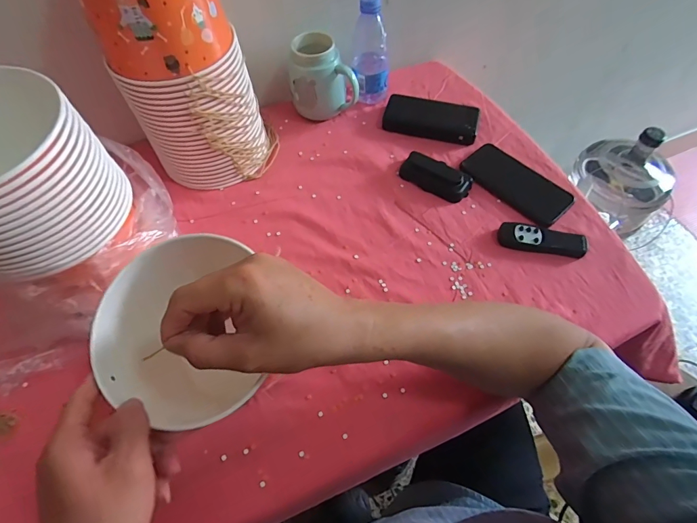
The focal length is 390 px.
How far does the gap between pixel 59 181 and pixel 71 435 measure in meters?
0.23

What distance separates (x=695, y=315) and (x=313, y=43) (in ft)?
5.09

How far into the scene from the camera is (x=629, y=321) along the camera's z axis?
1.566ft

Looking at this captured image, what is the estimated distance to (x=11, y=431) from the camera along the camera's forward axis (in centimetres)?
42.5

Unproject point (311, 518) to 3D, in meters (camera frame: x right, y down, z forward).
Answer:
(-0.080, 0.557, 0.841)

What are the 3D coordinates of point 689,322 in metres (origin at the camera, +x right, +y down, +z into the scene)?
(1.194, 0.213, 1.329)

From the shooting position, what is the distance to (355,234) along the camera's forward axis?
0.56 meters

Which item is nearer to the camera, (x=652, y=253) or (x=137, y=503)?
(x=137, y=503)

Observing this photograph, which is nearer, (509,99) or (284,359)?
(284,359)

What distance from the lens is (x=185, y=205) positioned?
1.954ft

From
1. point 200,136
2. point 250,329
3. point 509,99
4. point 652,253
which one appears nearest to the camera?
point 250,329

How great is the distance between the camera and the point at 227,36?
503 millimetres

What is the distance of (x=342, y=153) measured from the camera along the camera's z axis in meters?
0.64

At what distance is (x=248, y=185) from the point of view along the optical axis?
0.61 metres

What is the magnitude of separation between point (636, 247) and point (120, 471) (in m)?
1.84

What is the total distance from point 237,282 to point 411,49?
0.66 metres

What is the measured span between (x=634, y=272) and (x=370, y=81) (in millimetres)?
499

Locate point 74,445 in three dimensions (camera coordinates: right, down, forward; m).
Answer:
(-0.190, 0.128, 0.276)

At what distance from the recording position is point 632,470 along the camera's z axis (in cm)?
25.7

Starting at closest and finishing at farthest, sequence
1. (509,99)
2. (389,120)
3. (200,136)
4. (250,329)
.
1. (250,329)
2. (200,136)
3. (389,120)
4. (509,99)

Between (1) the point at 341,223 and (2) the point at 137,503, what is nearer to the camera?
(2) the point at 137,503

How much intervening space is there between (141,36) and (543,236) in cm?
53.9

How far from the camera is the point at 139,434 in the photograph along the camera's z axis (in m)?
0.29
